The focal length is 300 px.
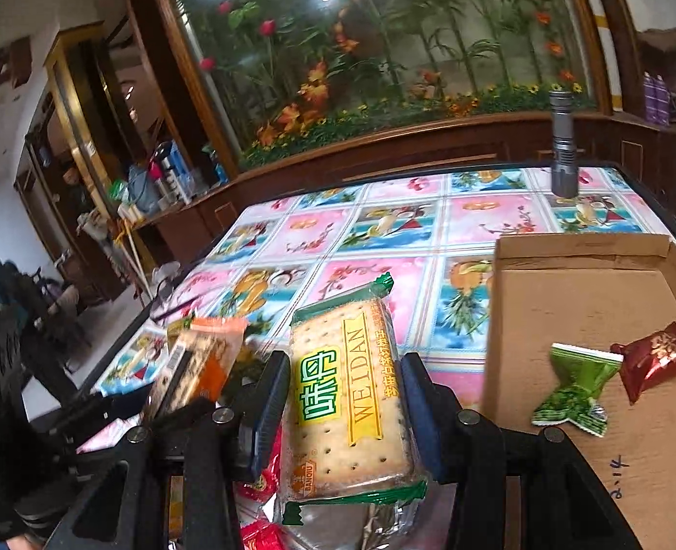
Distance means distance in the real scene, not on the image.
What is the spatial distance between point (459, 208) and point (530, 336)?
24.4cm

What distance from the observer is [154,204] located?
158.1 centimetres

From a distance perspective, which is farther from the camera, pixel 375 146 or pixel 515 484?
pixel 375 146

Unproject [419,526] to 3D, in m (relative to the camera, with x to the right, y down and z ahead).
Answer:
(0.045, 0.142, 0.119)

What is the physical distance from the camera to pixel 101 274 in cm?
277.8

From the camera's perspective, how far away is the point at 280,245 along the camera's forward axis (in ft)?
1.589

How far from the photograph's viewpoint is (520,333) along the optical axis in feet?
0.653

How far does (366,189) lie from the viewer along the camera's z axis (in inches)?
20.82

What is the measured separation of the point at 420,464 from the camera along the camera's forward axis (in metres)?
0.074

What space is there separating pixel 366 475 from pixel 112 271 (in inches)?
157.38

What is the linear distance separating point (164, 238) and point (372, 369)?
186.5cm

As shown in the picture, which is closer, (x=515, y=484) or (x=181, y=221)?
(x=515, y=484)

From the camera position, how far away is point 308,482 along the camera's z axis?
81 millimetres

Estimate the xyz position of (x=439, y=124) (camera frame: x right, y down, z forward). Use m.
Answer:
(0.398, -0.596, 1.027)

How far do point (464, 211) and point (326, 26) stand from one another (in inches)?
43.43

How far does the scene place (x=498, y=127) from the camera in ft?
3.112

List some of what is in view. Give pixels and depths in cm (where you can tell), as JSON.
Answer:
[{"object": "green-edged cracker pack", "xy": [347, 402], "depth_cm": 9.9}, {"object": "grey flashlight", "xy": [562, 145], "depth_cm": 29.4}, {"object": "cardboard tray", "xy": [605, 305]}, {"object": "green candy", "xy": [576, 390], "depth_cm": 11.8}, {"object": "foil wrapper", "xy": [357, 539]}, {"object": "red candy", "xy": [658, 359]}]

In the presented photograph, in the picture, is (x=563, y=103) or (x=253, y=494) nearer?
(x=253, y=494)
